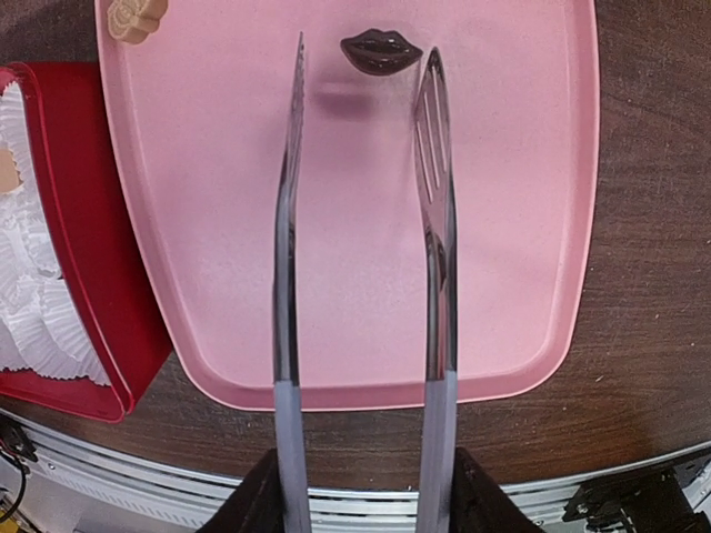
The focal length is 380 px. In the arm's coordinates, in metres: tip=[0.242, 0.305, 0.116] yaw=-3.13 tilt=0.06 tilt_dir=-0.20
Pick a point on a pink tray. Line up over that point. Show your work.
Pink tray: pixel (198, 94)
Where the gripper would land: (376, 292)
Gap right in the picture ≈ -0.079 m
Gap up in the picture ≈ 0.100 m
Picture right, in the arm's axes = (cos(yaw), sin(yaw)) = (cos(-3.13), sin(-3.13)) = (-1.000, -0.012)
Picture up, in the arm's axes = (-sin(yaw), cos(yaw)) = (0.012, -1.000)
Move = gap right × picture right + gap up × picture up = -0.079 × (-1.000, -0.012) + 0.100 × (0.012, -1.000) = (0.080, -0.099) m
Goal = tip + move = (0.242, 0.305) + (0.080, -0.099) = (0.322, 0.206) m
Length of the move = √(0.080² + (-0.099)²) = 0.127 m
Lined up to begin with (within 0.02 m)? 0.127 ≥ 0.02, so no
